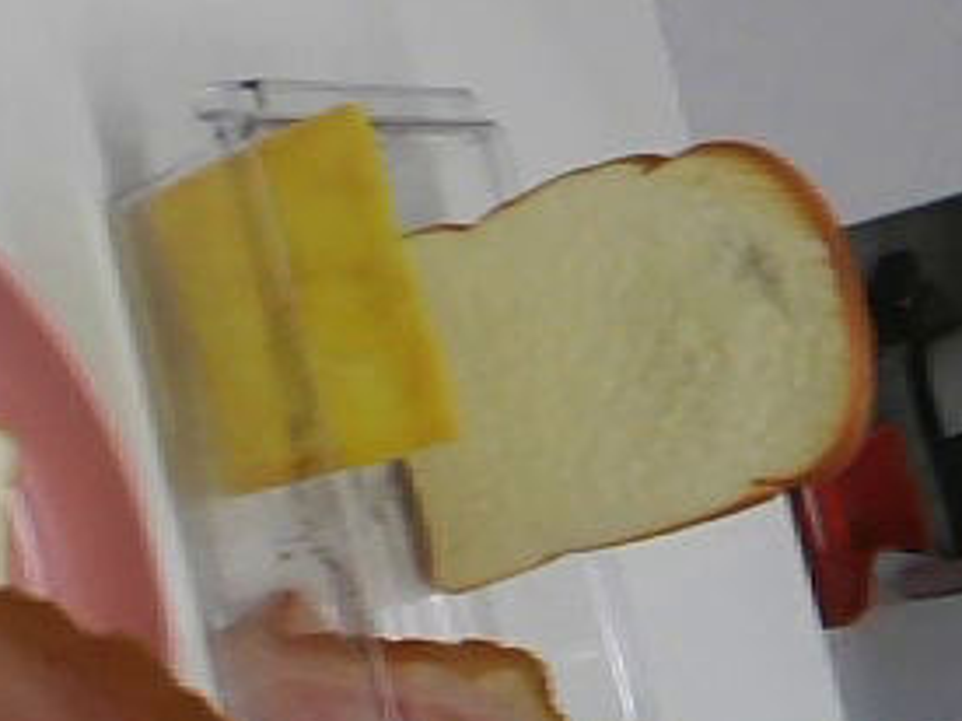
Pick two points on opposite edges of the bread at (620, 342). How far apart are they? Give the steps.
Actual size ≈ 10.1 cm
Endpoints: (571, 172), (673, 525)
Size in pixels = √((673 − 571)² + (525 − 172)²) = 367 px
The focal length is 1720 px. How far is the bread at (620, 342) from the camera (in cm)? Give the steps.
Depth = focal length × actual size ÷ size in pixels = 1720 × 10.1 ÷ 367 = 47.3 cm
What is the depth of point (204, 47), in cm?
49.2
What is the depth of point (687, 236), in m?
0.463
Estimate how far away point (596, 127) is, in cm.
69.3
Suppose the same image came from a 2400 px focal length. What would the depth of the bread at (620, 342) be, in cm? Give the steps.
Depth = focal length × actual size ÷ size in pixels = 2400 × 10.1 ÷ 367 = 66.0 cm
